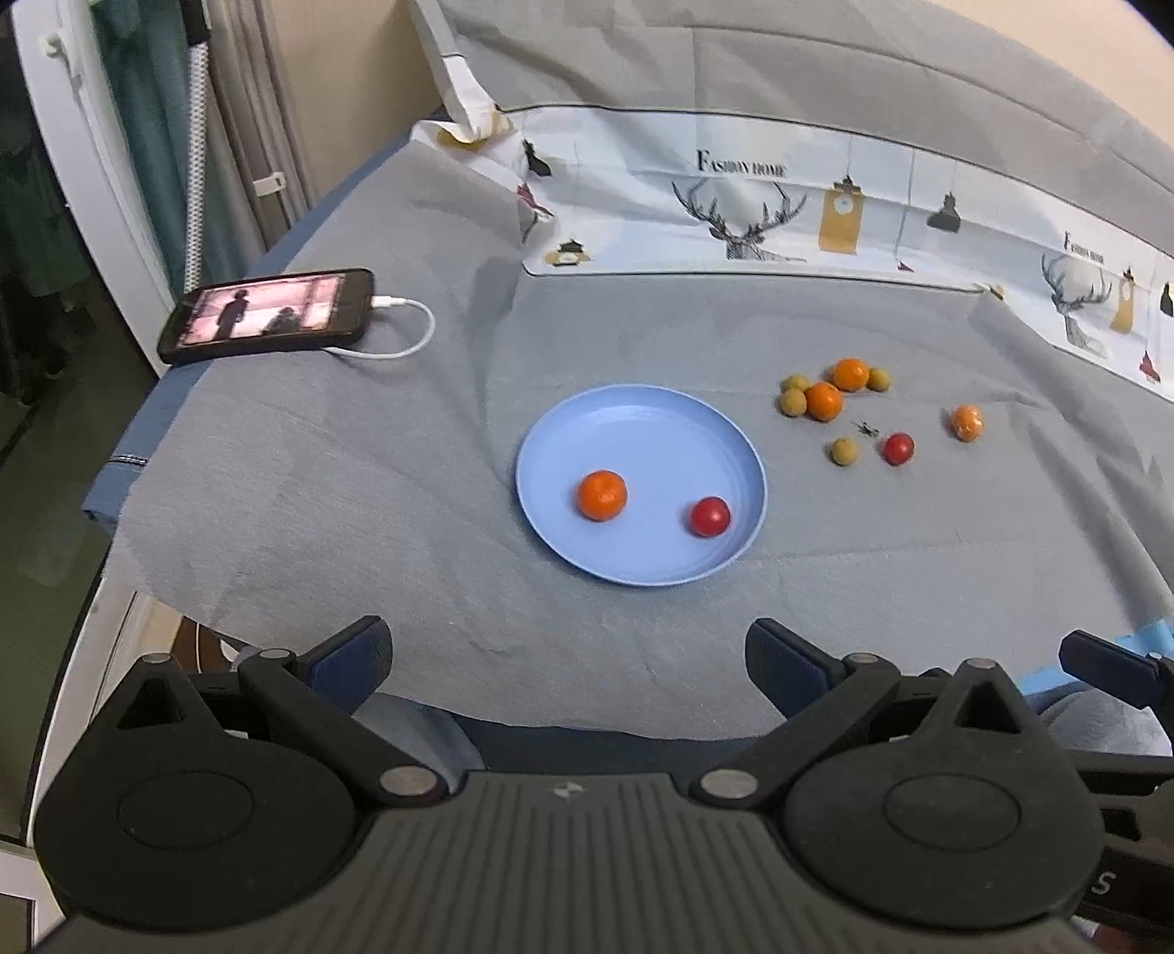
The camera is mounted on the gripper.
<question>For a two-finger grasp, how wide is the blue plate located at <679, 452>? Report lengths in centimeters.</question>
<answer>19.8 cm</answer>
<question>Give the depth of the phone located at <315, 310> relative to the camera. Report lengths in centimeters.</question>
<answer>32.8 cm</answer>
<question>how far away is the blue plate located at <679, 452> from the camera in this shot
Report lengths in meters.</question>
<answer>0.457 m</answer>
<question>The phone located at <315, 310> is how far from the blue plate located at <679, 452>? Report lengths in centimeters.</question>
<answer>30.8 cm</answer>
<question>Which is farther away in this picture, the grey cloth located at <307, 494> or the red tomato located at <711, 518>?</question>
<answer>The red tomato</answer>
